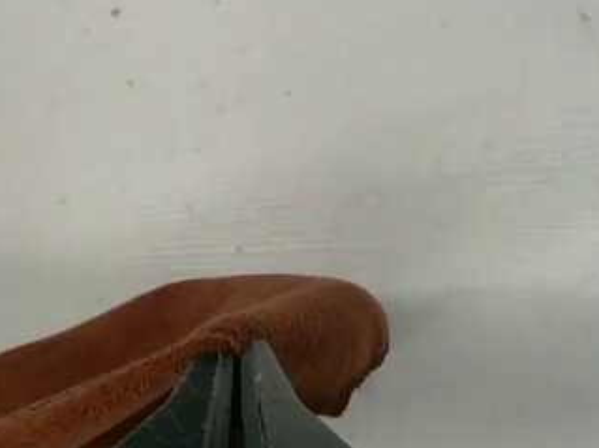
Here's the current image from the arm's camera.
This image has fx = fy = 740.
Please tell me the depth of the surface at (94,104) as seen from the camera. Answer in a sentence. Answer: The distance between the lens and the surface at (94,104) is 46.7 centimeters.
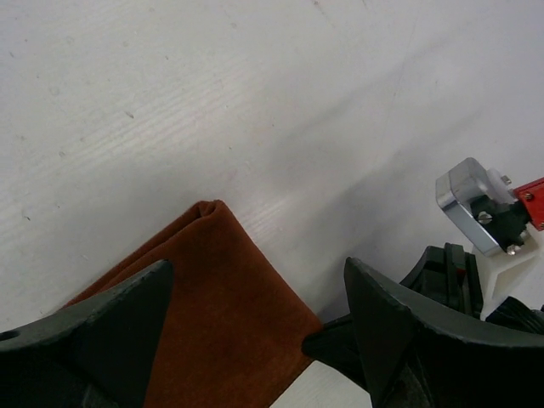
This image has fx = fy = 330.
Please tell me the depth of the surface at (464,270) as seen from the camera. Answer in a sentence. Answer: The distance between the lens and the surface at (464,270) is 19.2 centimeters.
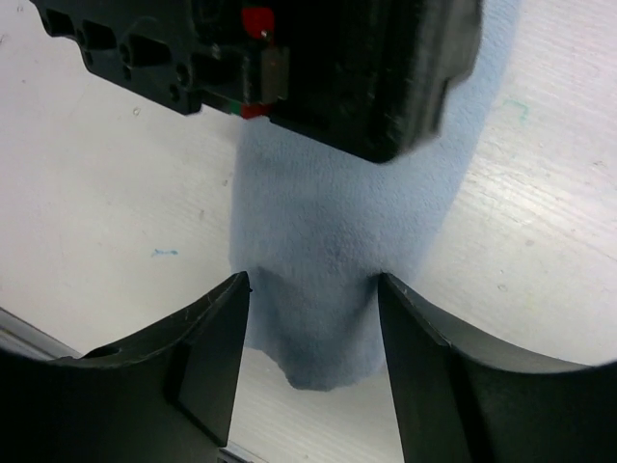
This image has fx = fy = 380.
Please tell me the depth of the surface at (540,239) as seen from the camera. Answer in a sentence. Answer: The distance between the lens and the surface at (540,239) is 18.2 centimeters.
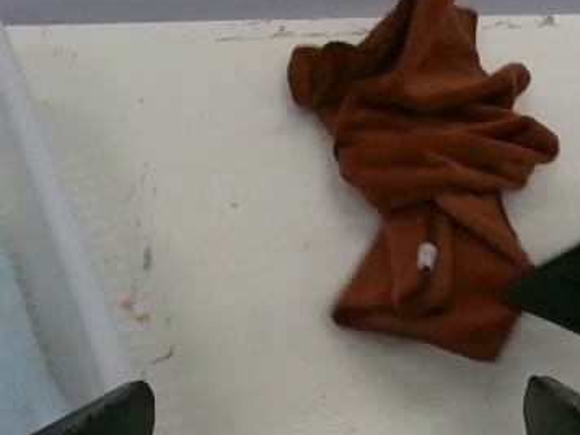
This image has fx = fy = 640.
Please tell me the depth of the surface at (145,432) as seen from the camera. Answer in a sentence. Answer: The distance between the lens and the surface at (145,432) is 14.3 centimeters.
